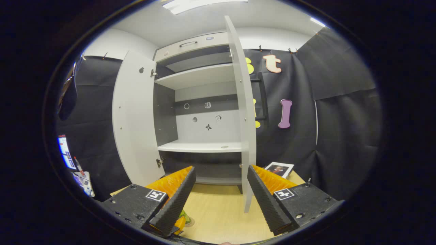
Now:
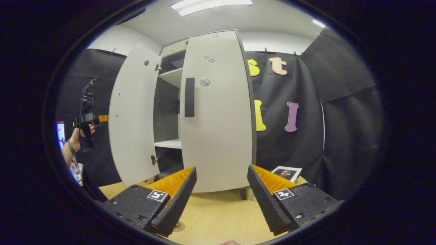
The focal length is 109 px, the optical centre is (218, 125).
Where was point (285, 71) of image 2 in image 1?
[279, 69]
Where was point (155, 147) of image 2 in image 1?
[159, 151]
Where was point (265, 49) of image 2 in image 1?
[260, 47]
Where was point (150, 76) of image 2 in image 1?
[147, 82]
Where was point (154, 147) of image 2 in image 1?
[158, 151]
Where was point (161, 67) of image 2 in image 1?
[157, 73]
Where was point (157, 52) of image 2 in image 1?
[151, 57]
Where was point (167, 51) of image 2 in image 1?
[161, 55]
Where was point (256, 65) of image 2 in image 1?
[250, 63]
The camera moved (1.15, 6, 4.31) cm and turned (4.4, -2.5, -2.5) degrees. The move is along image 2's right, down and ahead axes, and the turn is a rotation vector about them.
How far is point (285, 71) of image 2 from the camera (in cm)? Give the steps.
Match in image 1: (279, 69)
Lens distortion: too large to triangulate
Depth by eye ≈ 79.0 cm
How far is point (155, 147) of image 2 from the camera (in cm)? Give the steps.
Match in image 1: (159, 151)
Lens distortion: too large to triangulate
Depth by eye ≈ 52.5 cm
